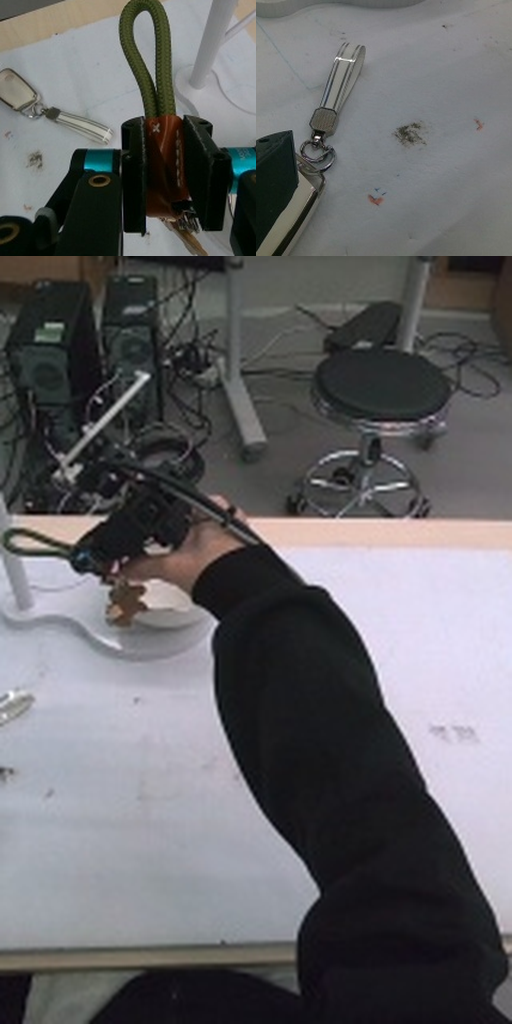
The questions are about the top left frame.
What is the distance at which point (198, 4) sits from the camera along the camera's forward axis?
40.2 cm

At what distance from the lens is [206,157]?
77 millimetres

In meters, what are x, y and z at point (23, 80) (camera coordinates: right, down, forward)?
(-0.136, -0.062, 0.344)

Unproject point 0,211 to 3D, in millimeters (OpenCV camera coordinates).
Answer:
(-143, 93, 295)

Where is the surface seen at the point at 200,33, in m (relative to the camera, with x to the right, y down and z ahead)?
(0.107, -0.140, 0.379)

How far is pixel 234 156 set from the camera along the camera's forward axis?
0.263 ft

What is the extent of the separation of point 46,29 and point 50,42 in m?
0.049

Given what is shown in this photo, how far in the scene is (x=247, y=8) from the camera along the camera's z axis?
0.417m

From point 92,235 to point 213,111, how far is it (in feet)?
0.946

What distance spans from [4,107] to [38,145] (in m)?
0.077

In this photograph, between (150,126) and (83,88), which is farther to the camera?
(83,88)

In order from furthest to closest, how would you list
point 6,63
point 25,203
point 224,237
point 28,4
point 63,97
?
1. point 28,4
2. point 6,63
3. point 63,97
4. point 25,203
5. point 224,237

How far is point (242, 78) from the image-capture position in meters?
0.345

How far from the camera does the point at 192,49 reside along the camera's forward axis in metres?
0.368

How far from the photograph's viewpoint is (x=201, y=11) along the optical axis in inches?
15.56

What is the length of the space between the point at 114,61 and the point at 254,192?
1.070ft

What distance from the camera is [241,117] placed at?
0.311 metres

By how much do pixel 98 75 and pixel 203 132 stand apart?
0.941 ft

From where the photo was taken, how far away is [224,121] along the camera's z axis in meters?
0.309

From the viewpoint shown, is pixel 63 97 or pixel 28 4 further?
pixel 28 4

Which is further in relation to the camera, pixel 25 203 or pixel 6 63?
pixel 6 63

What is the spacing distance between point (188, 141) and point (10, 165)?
10.98 inches

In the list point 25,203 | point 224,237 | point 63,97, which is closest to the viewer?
point 224,237
